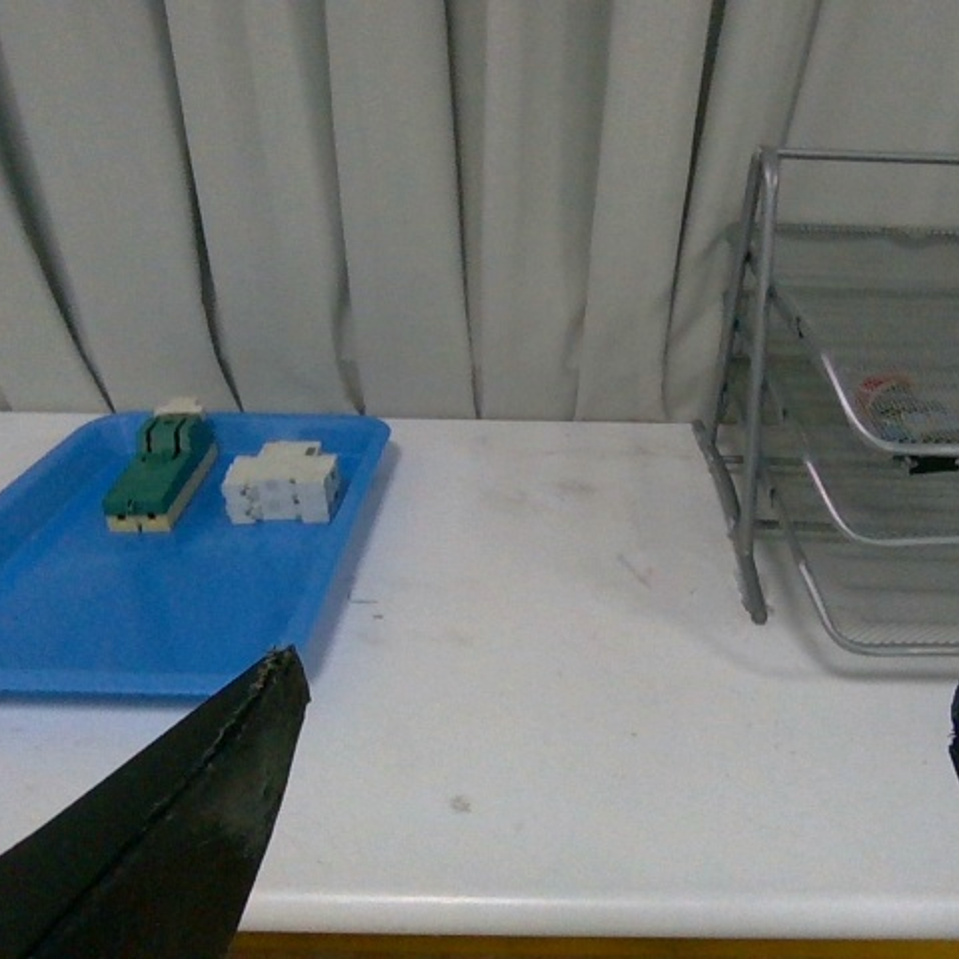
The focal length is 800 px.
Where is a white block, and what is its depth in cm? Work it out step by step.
Position in the image: (280, 486)
Endpoints: (222, 483), (338, 480)
Span in the image = √((338 - 222)² + (483 - 480)²) = 116 px
Physical span ≈ 8.3 cm
Distance = focal length × physical span / span in the image = 800 × 8.3 / 116 = 57.2 cm
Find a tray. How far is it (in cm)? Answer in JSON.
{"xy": [86, 602], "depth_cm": 52.2}
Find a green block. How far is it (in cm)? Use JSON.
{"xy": [156, 482], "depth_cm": 58.5}
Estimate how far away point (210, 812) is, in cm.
7.7
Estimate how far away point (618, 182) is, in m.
0.610
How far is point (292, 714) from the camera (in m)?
0.097
